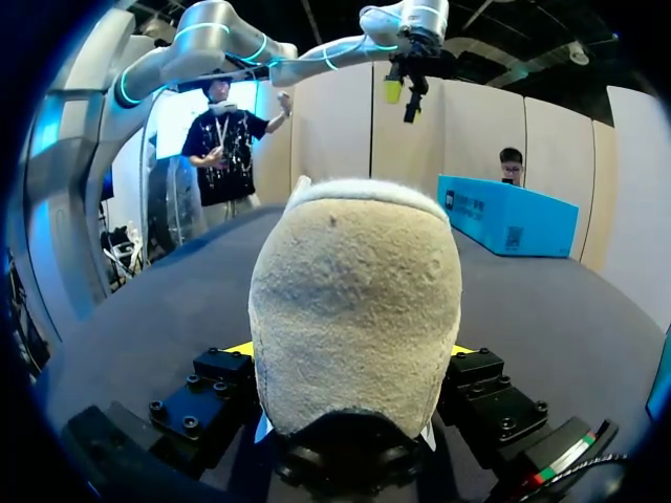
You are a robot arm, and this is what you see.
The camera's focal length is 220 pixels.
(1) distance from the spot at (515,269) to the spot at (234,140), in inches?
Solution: 58.5 in
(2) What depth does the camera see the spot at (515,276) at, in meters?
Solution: 0.283 m
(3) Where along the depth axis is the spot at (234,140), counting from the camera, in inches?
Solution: 43.2 in
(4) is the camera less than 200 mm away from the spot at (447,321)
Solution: yes
